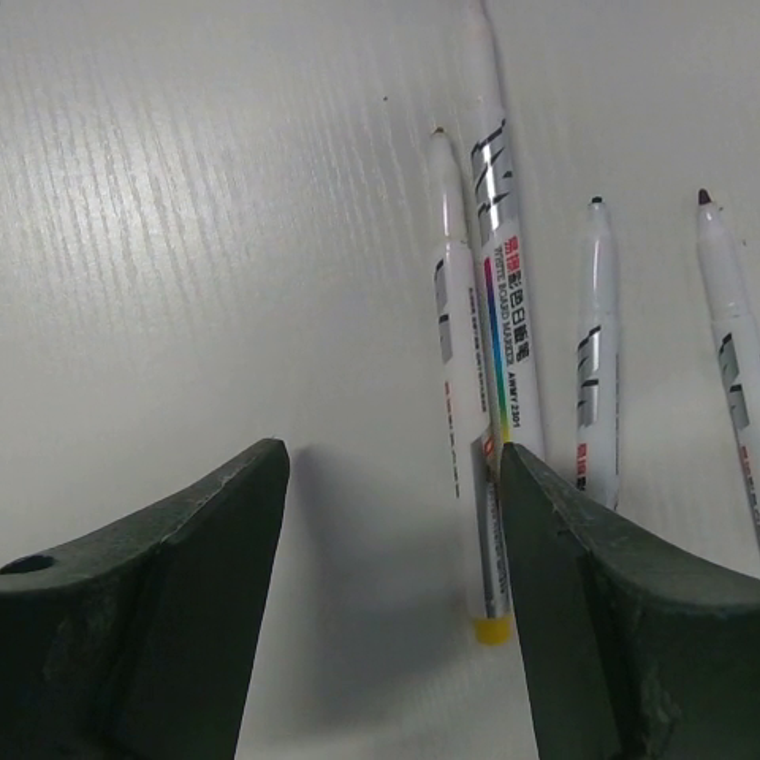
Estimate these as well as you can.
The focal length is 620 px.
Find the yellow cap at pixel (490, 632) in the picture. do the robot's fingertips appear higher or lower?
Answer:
higher
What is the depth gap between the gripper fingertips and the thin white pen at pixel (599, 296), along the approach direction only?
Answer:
about 3.5 centimetres
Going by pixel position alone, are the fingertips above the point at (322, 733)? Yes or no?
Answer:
yes
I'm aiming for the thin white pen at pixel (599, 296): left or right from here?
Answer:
right
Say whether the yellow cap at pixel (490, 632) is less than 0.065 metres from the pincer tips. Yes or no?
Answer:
yes
